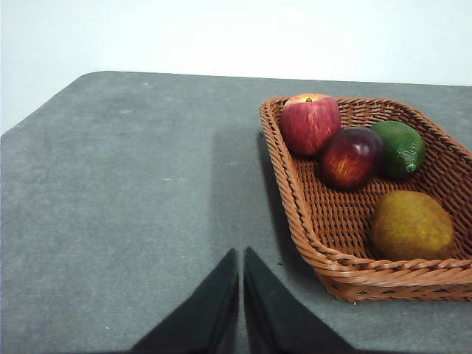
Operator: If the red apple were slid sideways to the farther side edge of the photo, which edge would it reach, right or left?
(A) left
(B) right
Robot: A
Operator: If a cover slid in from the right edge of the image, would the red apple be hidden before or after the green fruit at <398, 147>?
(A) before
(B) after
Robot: B
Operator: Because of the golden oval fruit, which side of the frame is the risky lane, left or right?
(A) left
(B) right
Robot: B
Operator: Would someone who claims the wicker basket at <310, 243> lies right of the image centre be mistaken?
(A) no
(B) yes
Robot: A
